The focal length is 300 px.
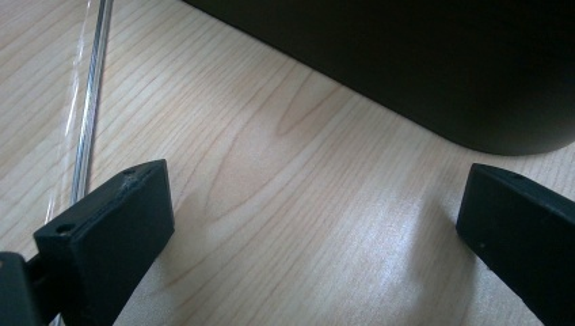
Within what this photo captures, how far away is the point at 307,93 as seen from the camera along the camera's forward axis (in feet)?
0.386

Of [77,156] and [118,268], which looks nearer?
[118,268]

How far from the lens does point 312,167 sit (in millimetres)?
104

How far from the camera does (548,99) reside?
0.258 feet

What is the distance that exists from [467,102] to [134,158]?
0.369 feet

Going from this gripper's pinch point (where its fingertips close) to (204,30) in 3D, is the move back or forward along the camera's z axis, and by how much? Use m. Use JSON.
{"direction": "forward", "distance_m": 0.019}

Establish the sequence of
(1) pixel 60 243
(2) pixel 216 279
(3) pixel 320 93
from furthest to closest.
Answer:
(3) pixel 320 93
(2) pixel 216 279
(1) pixel 60 243

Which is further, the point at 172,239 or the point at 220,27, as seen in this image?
the point at 220,27

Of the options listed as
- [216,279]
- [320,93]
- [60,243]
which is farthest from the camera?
[320,93]

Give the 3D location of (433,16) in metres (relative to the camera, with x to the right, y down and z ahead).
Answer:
(0.038, -0.038, 0.077)

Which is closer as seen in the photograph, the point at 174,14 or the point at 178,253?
the point at 178,253

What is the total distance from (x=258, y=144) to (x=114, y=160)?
5.2cm

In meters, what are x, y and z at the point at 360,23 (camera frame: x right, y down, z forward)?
(0.023, -0.043, 0.091)

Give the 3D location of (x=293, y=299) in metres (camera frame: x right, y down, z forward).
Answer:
(0.002, 0.040, 0.086)

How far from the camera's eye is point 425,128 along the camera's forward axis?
4.35 inches

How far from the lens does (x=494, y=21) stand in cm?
6.9

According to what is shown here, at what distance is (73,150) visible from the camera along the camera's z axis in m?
0.106

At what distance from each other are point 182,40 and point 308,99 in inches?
2.50

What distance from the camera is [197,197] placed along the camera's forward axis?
0.099 metres

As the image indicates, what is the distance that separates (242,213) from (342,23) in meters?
0.070

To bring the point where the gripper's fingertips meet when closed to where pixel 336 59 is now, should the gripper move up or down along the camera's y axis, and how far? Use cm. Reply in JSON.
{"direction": "up", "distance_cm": 4.6}

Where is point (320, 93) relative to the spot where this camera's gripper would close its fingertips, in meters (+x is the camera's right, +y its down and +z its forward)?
(0.004, -0.035, 0.004)

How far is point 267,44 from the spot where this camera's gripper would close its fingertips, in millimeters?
64

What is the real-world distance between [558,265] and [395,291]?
0.040m

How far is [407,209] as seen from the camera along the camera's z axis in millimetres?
98

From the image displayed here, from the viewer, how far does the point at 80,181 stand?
10.1cm

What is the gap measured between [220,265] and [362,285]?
0.044 m
